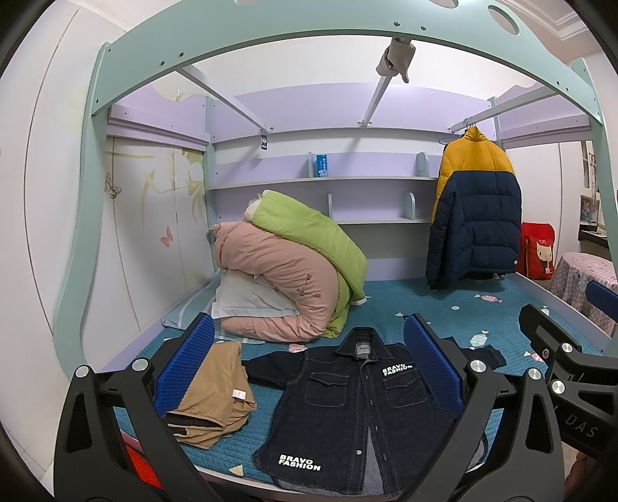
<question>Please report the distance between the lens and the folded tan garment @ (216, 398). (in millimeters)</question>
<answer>around 425 mm</answer>
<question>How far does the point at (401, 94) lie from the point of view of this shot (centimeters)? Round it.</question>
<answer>around 111 cm</answer>
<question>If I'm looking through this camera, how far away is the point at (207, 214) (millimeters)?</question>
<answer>around 1346 mm</answer>
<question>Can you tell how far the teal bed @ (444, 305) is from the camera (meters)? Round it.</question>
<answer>around 1.01 m</answer>
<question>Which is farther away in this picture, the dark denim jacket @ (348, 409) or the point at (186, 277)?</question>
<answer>the point at (186, 277)</answer>
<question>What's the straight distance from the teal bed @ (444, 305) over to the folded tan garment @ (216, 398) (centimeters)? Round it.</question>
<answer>around 106 cm</answer>
